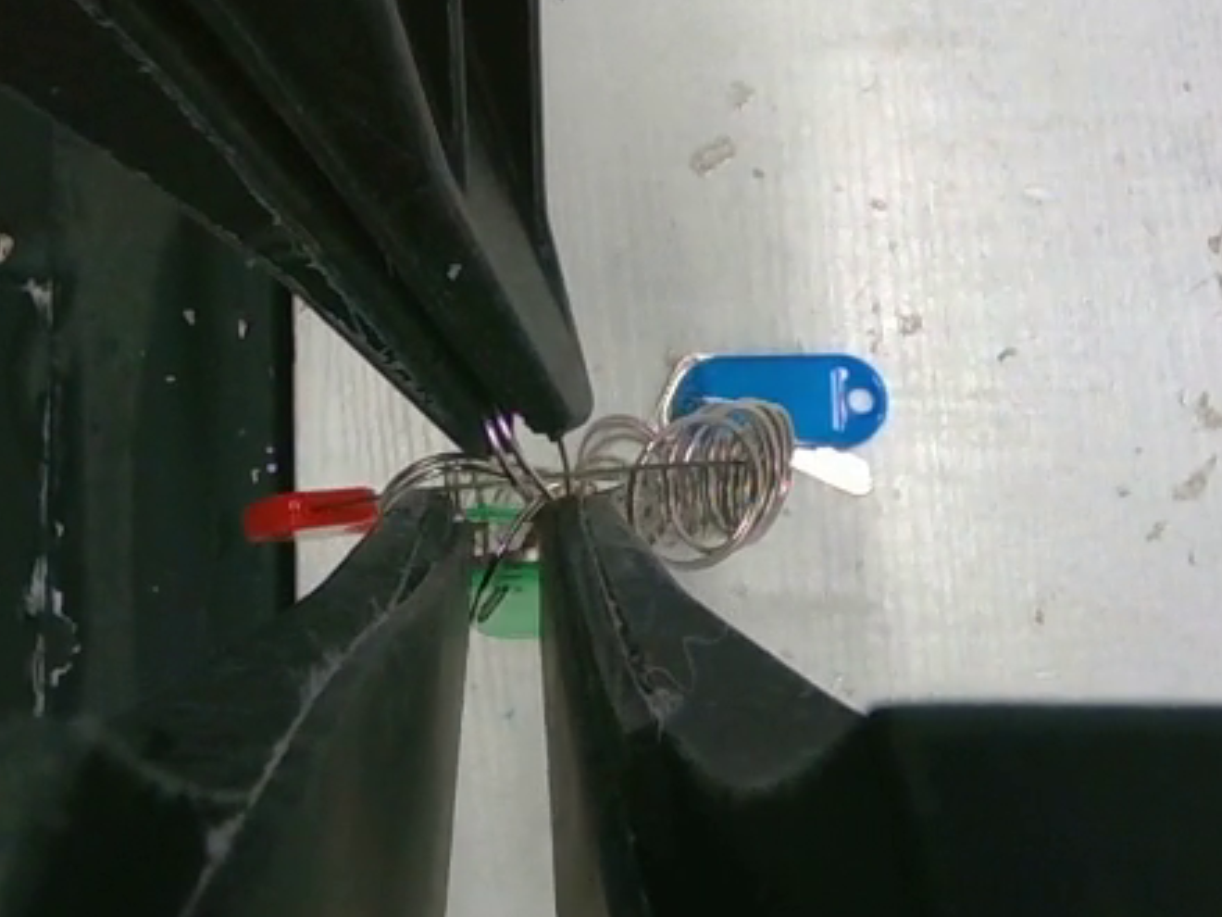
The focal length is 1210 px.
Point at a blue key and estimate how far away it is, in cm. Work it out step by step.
Position in the image: (823, 384)
Edges: (673, 400), (887, 400)
Size in the image = 887 - 673 = 214 px
Physical size ≈ 5.0 cm
Distance from the camera = focal length * physical size / size in the image = 1210 * 5.0 / 214 = 28.3 cm
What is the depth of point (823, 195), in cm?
29.3
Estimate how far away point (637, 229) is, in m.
0.30
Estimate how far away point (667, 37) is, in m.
0.31
